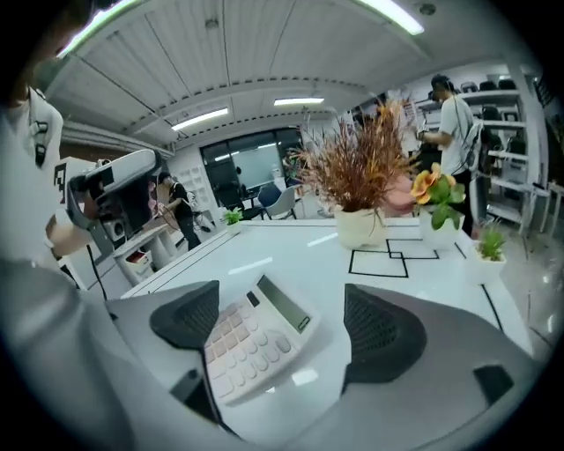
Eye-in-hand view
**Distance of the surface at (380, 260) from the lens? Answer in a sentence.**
The surface at (380, 260) sits about 0.20 m away.

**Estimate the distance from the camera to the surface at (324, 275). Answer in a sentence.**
The surface at (324, 275) sits about 0.21 m away.

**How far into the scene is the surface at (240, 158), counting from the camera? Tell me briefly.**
About 4.02 m from the camera.

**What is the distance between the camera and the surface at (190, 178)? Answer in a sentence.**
It's 3.45 m away.

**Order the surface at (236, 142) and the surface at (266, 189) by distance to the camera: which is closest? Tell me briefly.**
The surface at (266, 189), I think.

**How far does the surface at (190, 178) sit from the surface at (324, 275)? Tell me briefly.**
roughly 4.50 m

